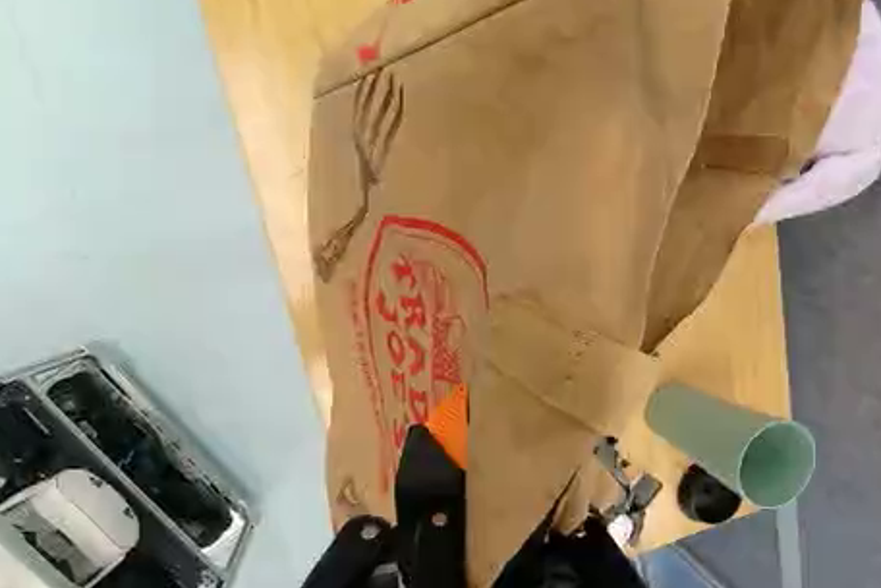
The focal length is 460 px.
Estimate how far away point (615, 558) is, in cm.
11.5
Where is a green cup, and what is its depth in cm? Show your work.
Position in the image: (754, 469)
Edges: (717, 477), (740, 406)
Apparent size = sqrt((740 - 717)^2 + (477 - 406)^2) = 75 px
Physical size ≈ 7.6 cm
Distance = focal length * physical size / apparent size = 460 * 7.6 / 75 = 46.6 cm
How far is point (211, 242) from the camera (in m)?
1.072
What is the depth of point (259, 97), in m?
0.436
